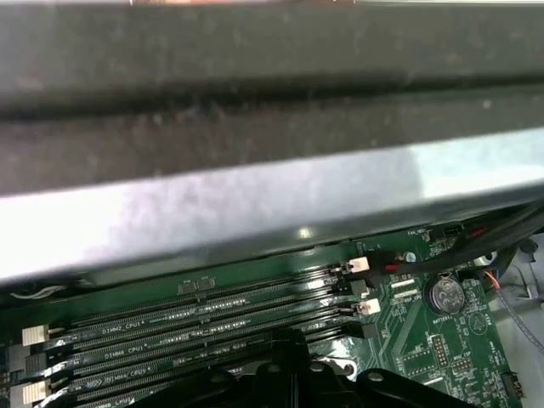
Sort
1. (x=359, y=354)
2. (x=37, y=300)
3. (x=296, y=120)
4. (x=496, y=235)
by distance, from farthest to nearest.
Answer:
1. (x=359, y=354)
2. (x=37, y=300)
3. (x=496, y=235)
4. (x=296, y=120)

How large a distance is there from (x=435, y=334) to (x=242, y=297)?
0.359 feet

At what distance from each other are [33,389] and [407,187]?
154 millimetres

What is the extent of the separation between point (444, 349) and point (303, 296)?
0.086m

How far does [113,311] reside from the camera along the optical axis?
0.152 metres

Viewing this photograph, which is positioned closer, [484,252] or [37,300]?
[484,252]

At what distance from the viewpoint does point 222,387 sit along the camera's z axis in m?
0.085

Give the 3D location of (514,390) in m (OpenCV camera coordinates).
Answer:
(0.133, 0.101, 0.183)

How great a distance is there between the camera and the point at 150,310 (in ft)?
0.510

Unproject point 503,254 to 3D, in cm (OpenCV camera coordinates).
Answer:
(15.4, 3.1, 22.2)

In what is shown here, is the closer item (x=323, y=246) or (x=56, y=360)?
(x=56, y=360)

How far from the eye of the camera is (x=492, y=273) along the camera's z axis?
0.594 feet

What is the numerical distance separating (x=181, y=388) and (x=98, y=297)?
8.9cm

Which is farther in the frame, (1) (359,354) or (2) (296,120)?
(1) (359,354)

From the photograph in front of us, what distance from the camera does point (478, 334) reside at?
0.623 ft

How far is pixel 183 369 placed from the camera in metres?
0.152

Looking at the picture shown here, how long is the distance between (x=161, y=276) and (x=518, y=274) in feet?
0.762

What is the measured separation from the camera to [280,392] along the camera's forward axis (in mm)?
86

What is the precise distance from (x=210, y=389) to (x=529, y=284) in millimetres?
233

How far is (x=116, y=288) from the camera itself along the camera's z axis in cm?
15.6

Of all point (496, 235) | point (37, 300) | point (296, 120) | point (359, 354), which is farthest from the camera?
point (359, 354)

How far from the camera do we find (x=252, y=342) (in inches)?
6.33

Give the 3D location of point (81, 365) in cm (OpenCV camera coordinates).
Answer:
(-8.2, 6.7, 14.2)
